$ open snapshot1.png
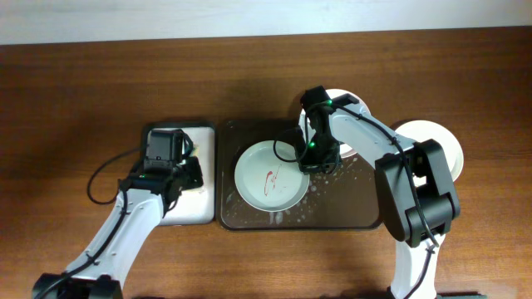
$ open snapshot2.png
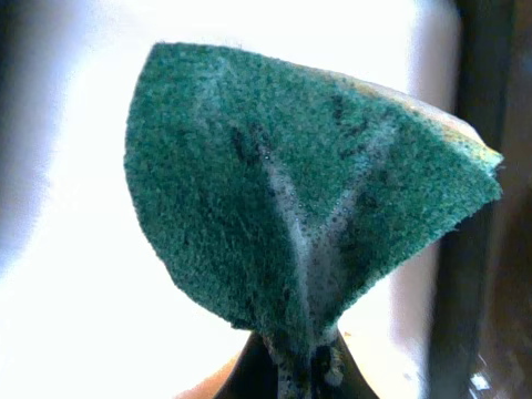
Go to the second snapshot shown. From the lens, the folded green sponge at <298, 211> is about 77 mm away.
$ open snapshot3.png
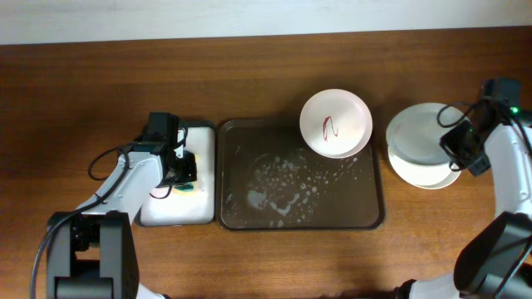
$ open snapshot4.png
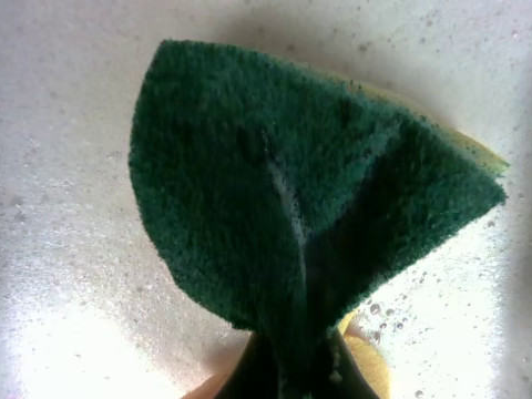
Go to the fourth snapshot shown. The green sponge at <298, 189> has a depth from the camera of 77 mm.
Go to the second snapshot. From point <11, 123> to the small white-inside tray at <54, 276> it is 62 mm.
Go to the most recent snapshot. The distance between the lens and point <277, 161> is 77 mm.
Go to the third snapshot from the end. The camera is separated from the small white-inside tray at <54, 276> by 146 mm.
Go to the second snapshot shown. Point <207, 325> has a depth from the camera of 146 mm.
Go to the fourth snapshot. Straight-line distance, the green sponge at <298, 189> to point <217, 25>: 44 mm.
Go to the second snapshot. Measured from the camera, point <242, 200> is 78 mm away.
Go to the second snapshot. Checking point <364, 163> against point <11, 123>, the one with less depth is point <364, 163>.
